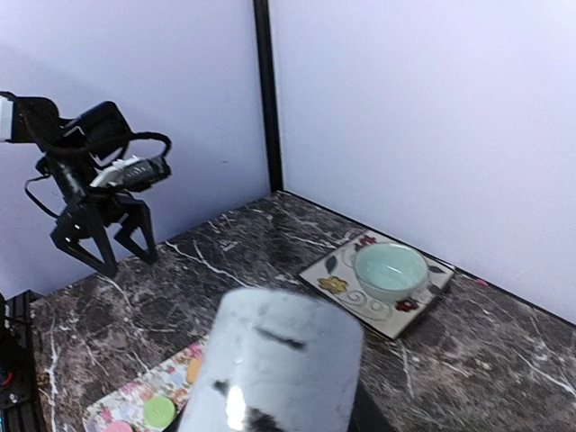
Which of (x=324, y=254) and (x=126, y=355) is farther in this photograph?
(x=324, y=254)

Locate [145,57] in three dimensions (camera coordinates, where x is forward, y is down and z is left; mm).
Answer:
(551, -339, 285)

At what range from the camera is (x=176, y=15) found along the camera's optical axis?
55.5cm

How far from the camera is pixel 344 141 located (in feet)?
2.186

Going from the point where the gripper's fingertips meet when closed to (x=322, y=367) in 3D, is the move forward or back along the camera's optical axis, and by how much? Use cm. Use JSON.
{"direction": "back", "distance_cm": 3.7}

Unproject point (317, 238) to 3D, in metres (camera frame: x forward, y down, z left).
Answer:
(0.649, 0.044, -0.079)

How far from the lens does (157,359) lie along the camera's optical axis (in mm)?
399

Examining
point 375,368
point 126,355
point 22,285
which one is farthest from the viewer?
point 22,285

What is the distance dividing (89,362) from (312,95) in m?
0.702

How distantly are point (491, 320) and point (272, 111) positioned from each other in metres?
0.702

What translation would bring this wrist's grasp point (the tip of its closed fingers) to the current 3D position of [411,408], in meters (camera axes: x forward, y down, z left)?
(0.213, 0.184, -0.162)

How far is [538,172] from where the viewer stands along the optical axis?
363mm

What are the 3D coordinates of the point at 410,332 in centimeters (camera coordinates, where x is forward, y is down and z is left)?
(41.1, 17.2, -19.6)

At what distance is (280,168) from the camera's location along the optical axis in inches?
34.63

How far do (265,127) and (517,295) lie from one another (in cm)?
72.6

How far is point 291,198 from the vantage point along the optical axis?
82.2 cm

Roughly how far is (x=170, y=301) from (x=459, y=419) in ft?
1.586

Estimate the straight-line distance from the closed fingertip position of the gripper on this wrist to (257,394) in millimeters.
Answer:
48

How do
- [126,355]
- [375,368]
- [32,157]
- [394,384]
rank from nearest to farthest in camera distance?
[394,384], [375,368], [126,355], [32,157]

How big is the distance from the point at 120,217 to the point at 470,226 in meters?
0.578

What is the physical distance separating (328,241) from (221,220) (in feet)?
0.886

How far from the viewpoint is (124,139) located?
36.8 centimetres

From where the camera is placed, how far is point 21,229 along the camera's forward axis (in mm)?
491

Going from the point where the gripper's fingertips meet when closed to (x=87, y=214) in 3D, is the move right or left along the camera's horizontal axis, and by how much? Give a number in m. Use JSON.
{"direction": "left", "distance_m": 0.198}

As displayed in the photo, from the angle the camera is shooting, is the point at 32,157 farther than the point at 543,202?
Yes

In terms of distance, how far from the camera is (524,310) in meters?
0.398

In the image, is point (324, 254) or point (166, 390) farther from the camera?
point (324, 254)
